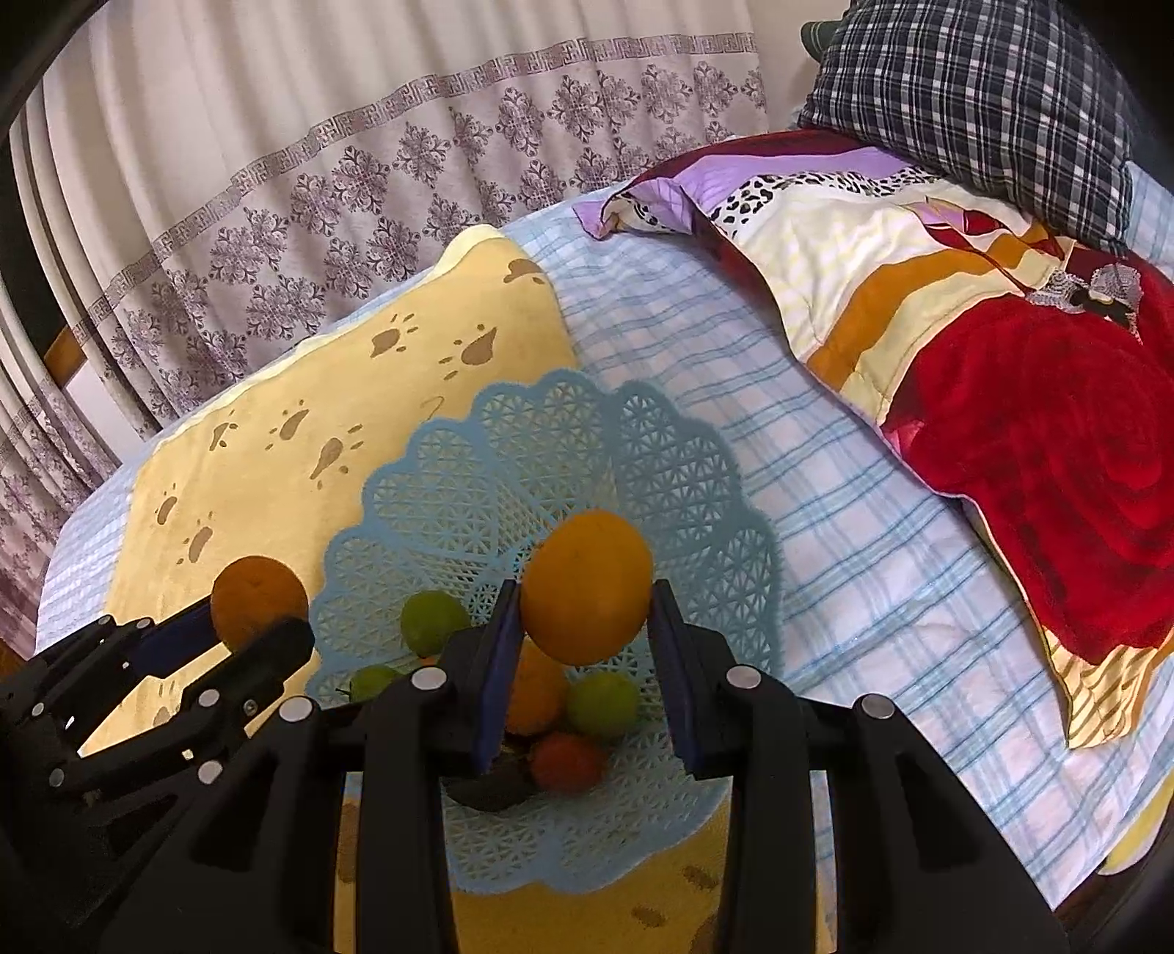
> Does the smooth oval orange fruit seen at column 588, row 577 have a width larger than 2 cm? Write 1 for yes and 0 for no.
1
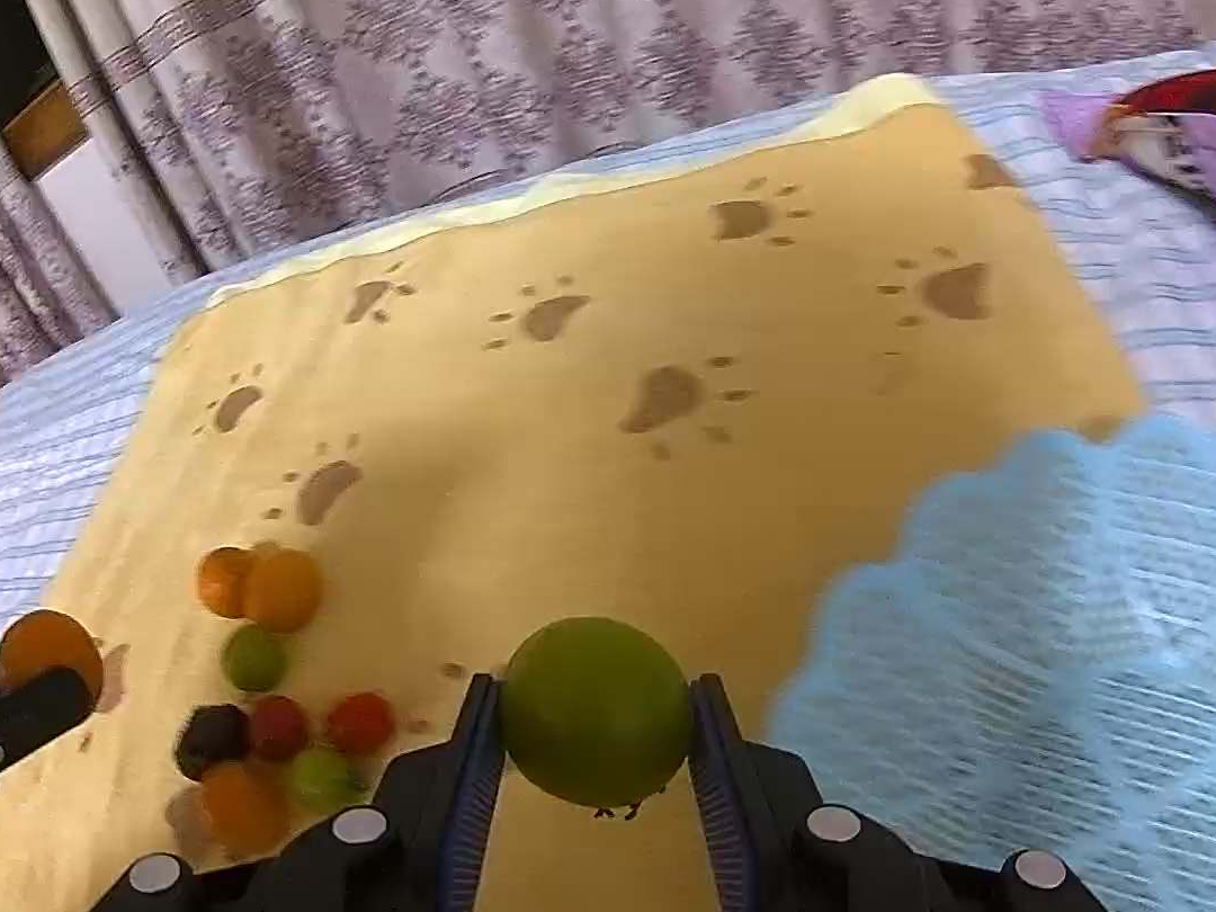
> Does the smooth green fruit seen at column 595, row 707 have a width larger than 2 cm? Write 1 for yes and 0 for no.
1
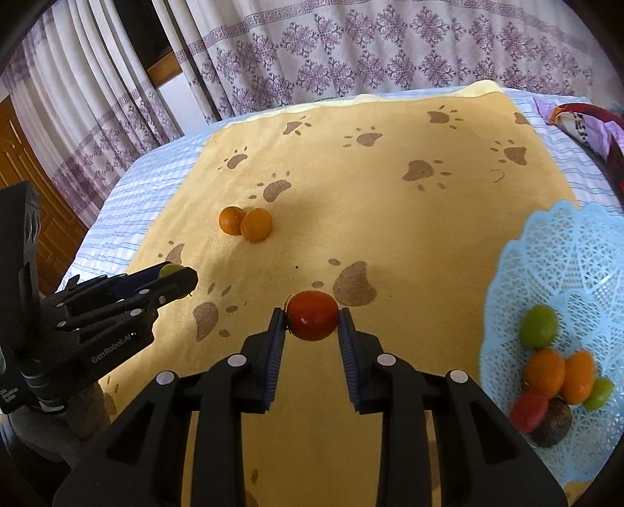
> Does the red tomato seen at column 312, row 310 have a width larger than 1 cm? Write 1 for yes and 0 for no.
1
